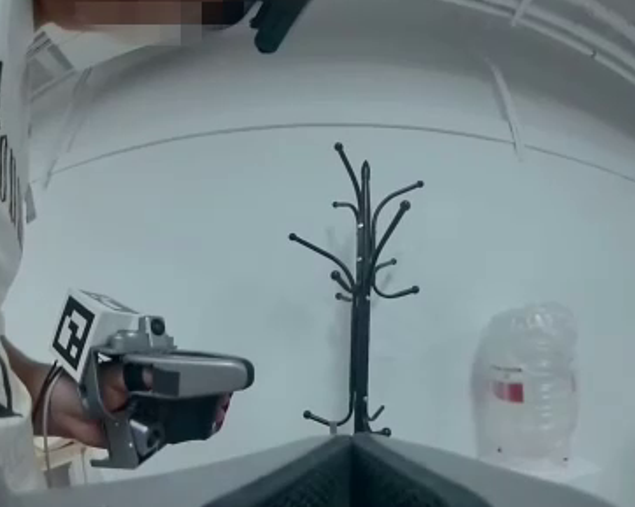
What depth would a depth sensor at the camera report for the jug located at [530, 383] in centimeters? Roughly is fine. Approx. 52 centimeters.
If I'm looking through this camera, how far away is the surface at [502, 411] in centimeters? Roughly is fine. Approx. 56 centimeters.
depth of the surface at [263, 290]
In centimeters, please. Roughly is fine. Approx. 89 centimeters.
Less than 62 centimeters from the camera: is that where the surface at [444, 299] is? No.
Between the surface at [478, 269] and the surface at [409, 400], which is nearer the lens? The surface at [409, 400].
